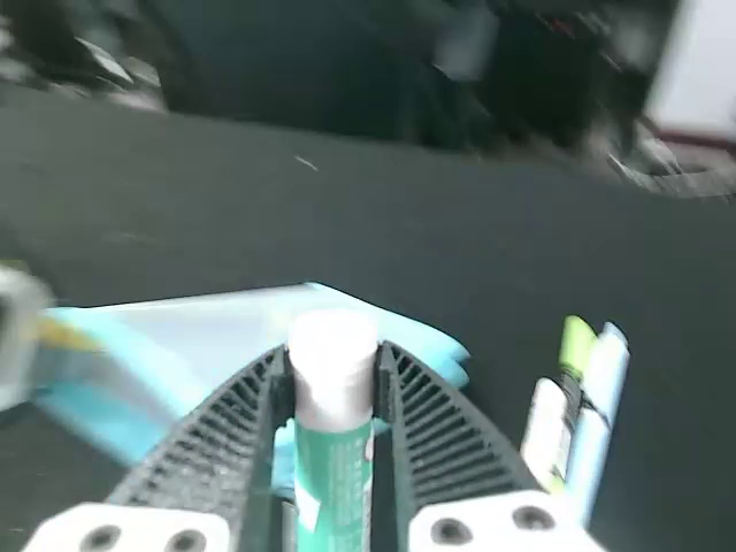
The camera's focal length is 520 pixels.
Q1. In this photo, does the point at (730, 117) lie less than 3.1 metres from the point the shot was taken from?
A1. Yes

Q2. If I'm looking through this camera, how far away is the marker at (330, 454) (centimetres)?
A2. 13.2 centimetres

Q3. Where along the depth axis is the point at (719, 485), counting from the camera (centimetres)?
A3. 27.9 centimetres

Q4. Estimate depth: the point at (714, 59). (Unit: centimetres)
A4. 146.2 centimetres

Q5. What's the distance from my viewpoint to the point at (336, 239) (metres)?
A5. 0.421 metres

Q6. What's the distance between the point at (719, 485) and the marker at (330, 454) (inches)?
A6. 10.1 inches

